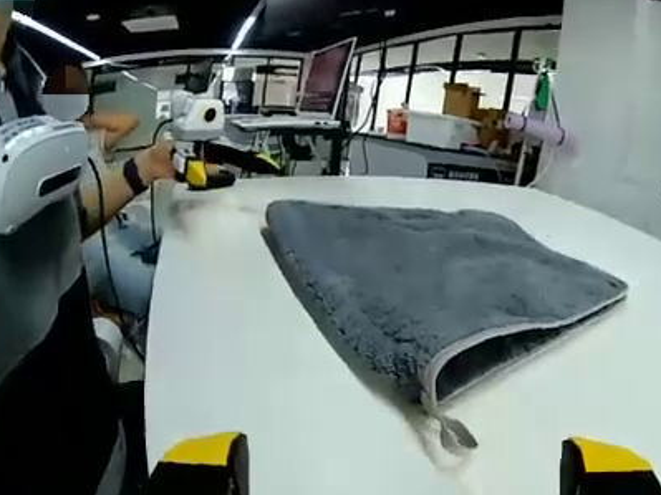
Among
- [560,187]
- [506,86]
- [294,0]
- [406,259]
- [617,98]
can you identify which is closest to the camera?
[406,259]

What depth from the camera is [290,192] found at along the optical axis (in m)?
0.671

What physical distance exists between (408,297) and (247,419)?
0.144m

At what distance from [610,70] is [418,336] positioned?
9.866 ft

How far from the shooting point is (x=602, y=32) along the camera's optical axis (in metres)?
1.766

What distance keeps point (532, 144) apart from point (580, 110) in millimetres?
578

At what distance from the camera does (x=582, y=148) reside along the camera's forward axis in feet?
7.074

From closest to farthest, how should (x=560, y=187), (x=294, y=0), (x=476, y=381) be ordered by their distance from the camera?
(x=476, y=381)
(x=294, y=0)
(x=560, y=187)

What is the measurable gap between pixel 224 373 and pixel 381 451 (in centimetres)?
11.1

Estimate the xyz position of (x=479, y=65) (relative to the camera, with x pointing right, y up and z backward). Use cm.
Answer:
(177.8, 241.6, -376.0)

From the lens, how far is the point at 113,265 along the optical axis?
2.739 feet

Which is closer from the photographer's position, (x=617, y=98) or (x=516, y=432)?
(x=516, y=432)

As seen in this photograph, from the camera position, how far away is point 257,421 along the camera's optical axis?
0.174m

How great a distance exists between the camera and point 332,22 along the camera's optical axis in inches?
33.25

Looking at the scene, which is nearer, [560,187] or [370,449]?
[370,449]

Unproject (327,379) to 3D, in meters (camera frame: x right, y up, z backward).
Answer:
(-0.004, -0.083, -0.209)

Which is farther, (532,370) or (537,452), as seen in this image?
(532,370)

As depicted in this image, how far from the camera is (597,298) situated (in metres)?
0.285

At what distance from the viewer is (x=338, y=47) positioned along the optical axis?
0.916 m

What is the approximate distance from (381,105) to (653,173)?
4.805 m

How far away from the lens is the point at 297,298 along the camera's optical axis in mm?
304

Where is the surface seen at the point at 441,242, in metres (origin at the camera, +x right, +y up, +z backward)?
(0.126, 0.006, -0.384)

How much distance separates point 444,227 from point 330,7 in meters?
0.778
